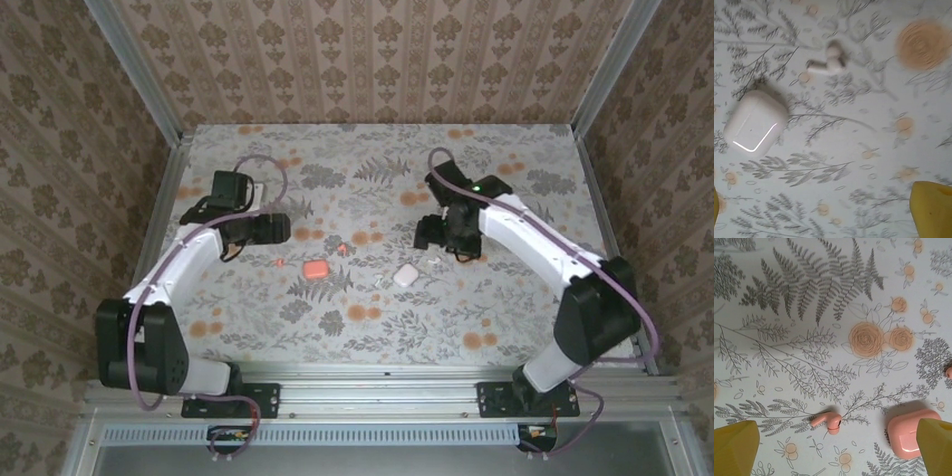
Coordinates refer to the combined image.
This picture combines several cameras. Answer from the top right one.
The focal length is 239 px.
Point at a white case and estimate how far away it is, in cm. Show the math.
Location: (755, 121)
Opposite edges: (741, 151), (772, 97)
Span in pixels = sqrt((772 - 741)^2 + (151 - 97)^2) = 62 px
Real span ≈ 5.5 cm
Depth = focal length * real span / span in pixels = 239 * 5.5 / 62 = 21.2 cm
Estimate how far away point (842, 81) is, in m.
0.200
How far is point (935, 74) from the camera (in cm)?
18.8
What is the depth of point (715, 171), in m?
0.245
